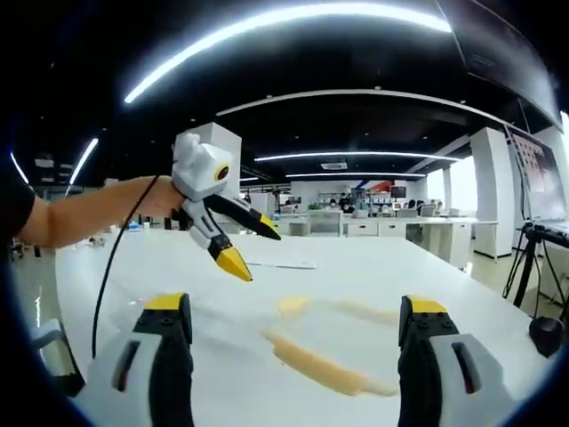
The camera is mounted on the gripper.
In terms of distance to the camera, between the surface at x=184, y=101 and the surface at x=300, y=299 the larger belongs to the surface at x=184, y=101.
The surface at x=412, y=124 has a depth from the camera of 303.3 centimeters.
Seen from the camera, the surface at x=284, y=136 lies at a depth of 411.7 centimeters.
